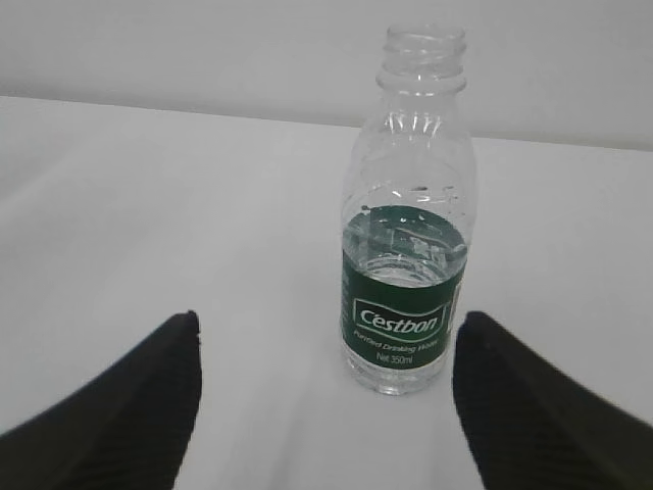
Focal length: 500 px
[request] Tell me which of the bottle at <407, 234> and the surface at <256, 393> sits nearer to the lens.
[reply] The bottle at <407, 234>
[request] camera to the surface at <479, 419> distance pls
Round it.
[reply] Approximately 0.10 m
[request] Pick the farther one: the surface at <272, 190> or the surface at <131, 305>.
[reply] The surface at <272, 190>
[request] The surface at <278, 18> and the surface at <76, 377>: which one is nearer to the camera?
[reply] The surface at <76, 377>
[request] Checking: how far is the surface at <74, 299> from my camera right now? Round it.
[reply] Approximately 0.31 m
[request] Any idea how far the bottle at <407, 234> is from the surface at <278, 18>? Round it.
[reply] Approximately 0.36 m
